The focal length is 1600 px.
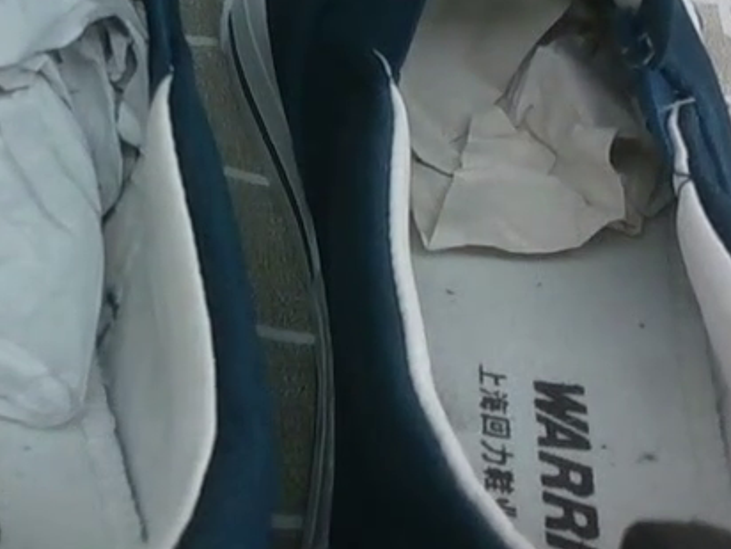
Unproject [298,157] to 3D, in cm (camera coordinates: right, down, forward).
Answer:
(-1.1, -1.9, 26.7)

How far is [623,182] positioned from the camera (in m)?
0.268

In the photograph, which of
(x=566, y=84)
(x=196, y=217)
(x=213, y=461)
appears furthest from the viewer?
(x=566, y=84)

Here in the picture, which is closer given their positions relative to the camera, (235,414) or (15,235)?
(235,414)

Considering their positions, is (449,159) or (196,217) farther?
(449,159)

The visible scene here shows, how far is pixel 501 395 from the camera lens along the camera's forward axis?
25.6 cm

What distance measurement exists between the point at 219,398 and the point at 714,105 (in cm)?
11.8

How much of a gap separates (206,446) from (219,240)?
0.037 metres

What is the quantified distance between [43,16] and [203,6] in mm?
107

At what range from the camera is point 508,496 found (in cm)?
24.0

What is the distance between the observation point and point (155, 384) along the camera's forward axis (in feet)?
0.704

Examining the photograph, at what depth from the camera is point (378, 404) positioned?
0.650 ft

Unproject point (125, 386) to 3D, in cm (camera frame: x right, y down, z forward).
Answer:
(-3.4, 1.6, 22.6)

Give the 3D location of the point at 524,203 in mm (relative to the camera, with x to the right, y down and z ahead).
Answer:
(26, -12, 278)

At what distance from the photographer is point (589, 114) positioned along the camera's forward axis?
10.74 inches

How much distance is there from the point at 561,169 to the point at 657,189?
2.2 centimetres

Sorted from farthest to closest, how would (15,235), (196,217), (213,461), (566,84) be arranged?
(566,84) → (15,235) → (196,217) → (213,461)

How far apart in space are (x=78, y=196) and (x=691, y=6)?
0.635 feet

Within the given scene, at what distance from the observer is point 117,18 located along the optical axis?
9.33 inches

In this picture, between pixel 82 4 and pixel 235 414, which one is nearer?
pixel 235 414

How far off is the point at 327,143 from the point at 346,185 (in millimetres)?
17

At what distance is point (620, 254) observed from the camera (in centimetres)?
27.5

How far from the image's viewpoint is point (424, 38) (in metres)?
0.285
